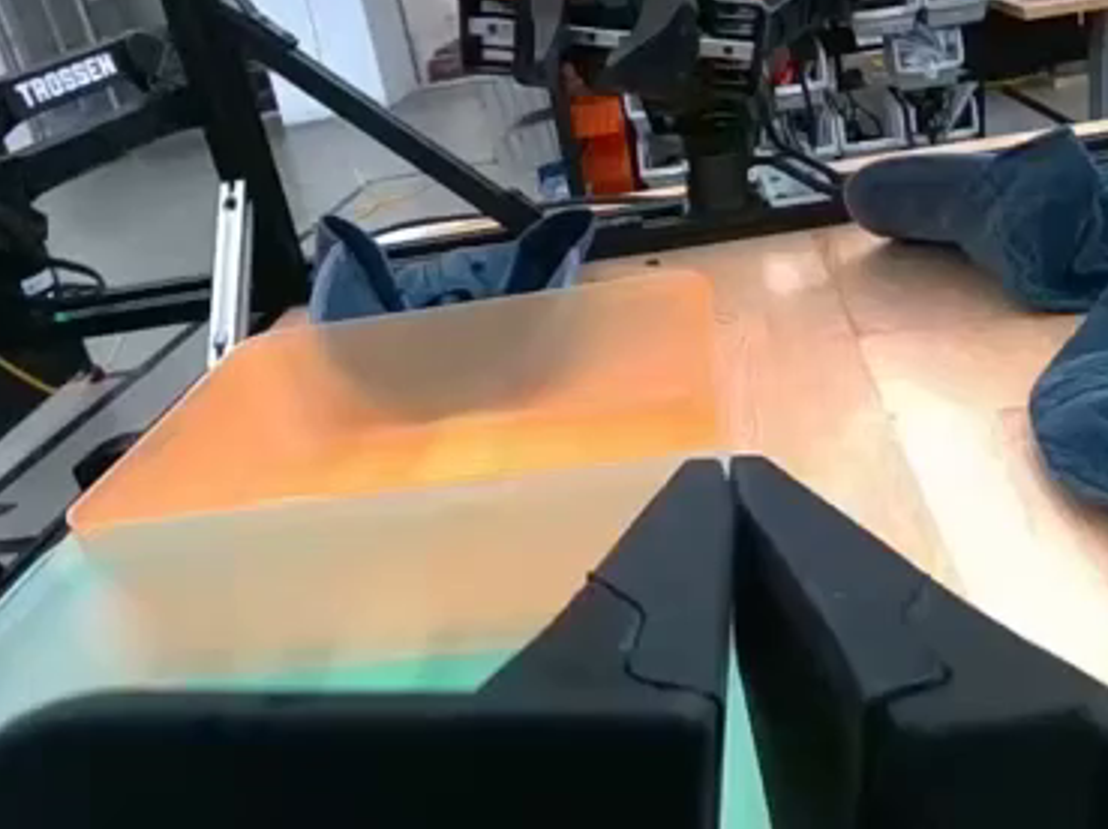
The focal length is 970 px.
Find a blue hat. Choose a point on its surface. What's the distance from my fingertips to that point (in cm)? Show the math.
Where the fingertips would meet: pixel (715, 496), depth: about 10.9 cm
Blue hat: pixel (1049, 208), depth: about 52.5 cm
Ahead = object depth - fingertip depth = 52.5 - 10.9 = 41.6 cm
Right of the fingertips: about 22.3 cm
Down from the fingertips: about -8.6 cm
Distance = sqrt(ahead^2 + right^2 + down^2) = sqrt(41.6^2 + 22.3^2 + (-8.6)^2) = 48.0 cm
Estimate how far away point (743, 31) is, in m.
0.553
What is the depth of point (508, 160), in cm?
322.3
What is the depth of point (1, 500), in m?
2.748
